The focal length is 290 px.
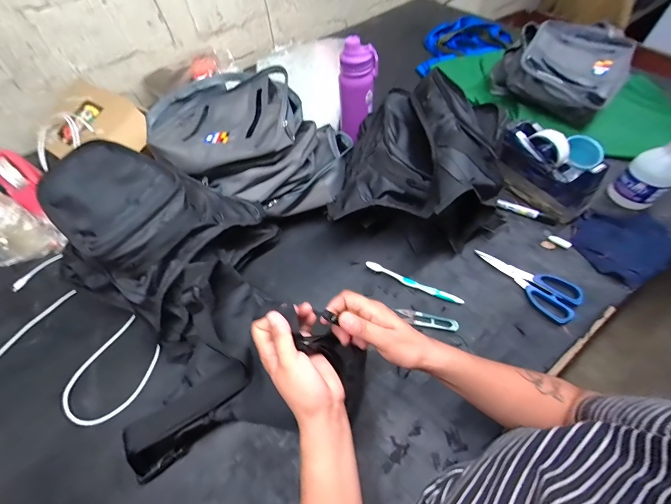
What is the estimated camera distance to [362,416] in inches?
17.04

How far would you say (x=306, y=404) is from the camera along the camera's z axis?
0.891ft

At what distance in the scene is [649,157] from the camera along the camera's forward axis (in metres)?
0.55

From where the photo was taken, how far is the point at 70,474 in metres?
0.42

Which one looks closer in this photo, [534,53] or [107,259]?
[107,259]

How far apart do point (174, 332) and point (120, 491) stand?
212mm

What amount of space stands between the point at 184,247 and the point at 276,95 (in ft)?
1.18

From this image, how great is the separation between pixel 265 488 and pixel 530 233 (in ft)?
2.08

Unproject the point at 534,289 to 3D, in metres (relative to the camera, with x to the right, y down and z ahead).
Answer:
(0.348, 0.066, 0.510)

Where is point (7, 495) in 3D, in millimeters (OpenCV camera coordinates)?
(-456, 338, 405)

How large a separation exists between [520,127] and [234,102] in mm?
603

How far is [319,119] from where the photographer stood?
3.337 ft

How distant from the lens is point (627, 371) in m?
1.21

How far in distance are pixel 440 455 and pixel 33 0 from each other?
4.174 ft

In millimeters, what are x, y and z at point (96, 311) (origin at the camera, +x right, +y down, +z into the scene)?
(-448, 111, 547)

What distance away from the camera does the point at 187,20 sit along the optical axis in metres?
0.89

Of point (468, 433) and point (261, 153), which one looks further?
point (261, 153)

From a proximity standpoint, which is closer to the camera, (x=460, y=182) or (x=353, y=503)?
(x=353, y=503)

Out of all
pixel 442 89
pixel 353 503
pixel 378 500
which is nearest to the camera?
pixel 353 503

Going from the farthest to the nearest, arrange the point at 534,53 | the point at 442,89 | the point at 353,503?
the point at 534,53, the point at 442,89, the point at 353,503

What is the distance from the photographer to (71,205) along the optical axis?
43.9 cm

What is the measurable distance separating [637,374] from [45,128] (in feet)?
7.27

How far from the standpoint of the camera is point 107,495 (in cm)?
39.5
